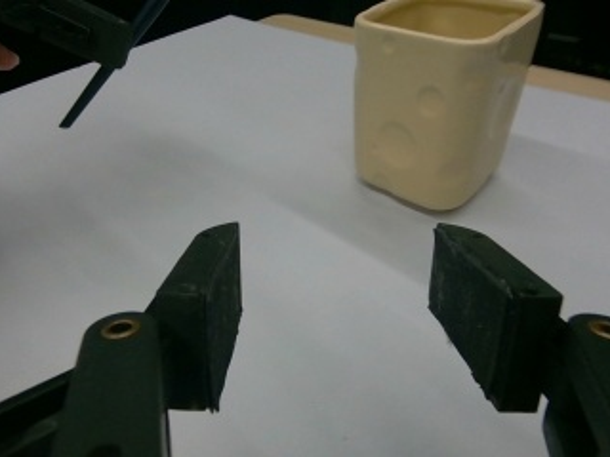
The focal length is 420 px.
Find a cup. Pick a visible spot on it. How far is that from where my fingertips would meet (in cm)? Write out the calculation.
Where the fingertips would meet: pixel (333, 252), depth ~ 11.2 cm
Cup: pixel (437, 105), depth ~ 21.3 cm
Forward = object depth - fingertip depth = 21.3 - 11.2 = 10.1 cm
Right of the fingertips ~ 6.2 cm
Down from the fingertips ~ -6.9 cm
Total distance = sqrt(forward**2 + right**2 + down**2) = sqrt(10.1**2 + 6.2**2 + (-6.9)**2) = 13.7 cm
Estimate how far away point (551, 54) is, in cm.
181.6
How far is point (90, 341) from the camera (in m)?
0.064
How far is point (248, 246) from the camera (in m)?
0.258
